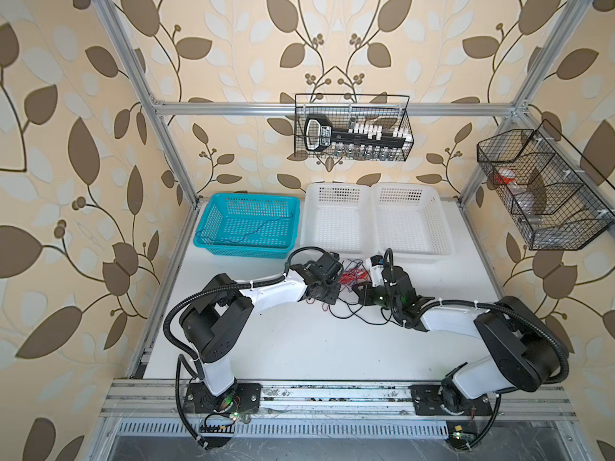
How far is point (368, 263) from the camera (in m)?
0.844
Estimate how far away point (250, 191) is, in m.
1.231
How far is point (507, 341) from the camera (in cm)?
46.3
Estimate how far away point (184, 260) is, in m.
1.050
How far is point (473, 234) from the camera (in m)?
1.164
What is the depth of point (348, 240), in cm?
108.6
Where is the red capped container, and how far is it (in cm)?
(503, 176), 81.6 cm
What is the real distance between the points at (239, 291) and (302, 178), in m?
0.756
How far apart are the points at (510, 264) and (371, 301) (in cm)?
54.6
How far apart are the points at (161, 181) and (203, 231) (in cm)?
24.6
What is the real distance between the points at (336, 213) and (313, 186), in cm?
14.6
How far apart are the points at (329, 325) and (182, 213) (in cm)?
77.4
